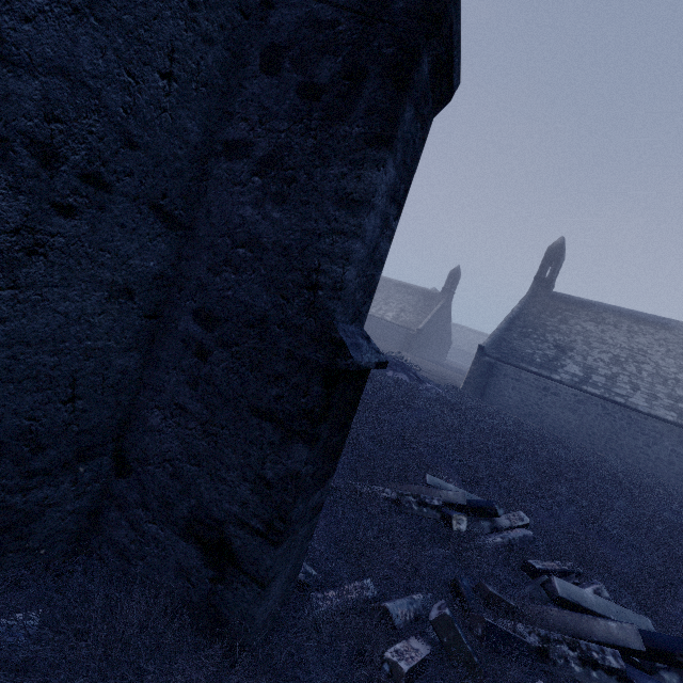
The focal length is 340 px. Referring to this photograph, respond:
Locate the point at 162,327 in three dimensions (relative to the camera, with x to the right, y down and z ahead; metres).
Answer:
(-1.12, -0.09, 2.13)

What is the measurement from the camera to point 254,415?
192cm

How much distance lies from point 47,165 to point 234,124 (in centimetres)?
94

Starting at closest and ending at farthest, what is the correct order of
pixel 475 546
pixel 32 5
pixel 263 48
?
pixel 32 5
pixel 263 48
pixel 475 546

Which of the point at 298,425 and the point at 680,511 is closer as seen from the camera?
the point at 298,425

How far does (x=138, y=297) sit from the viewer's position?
78.0 inches

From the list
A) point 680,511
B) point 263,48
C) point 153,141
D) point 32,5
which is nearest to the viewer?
point 32,5

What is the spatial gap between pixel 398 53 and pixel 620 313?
93.4ft

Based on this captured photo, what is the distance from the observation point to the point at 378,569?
293 cm

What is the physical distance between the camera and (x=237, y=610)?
1937 millimetres

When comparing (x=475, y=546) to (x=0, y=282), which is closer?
(x=0, y=282)

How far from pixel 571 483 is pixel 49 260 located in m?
10.4

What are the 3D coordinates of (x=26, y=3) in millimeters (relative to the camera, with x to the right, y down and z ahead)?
(-1212, -1298, 1312)

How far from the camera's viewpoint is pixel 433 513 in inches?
165

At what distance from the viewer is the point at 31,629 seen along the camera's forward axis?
5.81ft

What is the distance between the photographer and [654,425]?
56.3 feet

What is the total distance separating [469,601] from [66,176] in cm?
408

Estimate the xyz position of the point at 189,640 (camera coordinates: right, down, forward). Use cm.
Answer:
(-83, 163, 186)

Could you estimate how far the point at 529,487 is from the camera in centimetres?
699

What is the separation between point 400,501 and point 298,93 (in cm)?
429

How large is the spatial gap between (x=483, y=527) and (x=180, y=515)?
3.65 m

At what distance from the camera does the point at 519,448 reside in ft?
33.8

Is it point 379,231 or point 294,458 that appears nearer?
point 294,458
